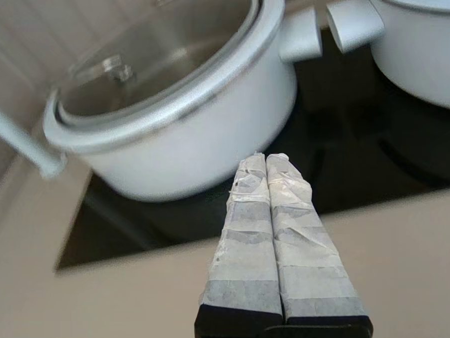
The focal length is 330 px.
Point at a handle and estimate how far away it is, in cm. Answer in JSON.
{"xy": [301, 41], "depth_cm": 35.9}
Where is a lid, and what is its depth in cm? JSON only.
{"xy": [169, 48], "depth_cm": 53.6}
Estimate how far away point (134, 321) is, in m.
0.32
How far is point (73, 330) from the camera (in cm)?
34.1
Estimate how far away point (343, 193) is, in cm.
31.9
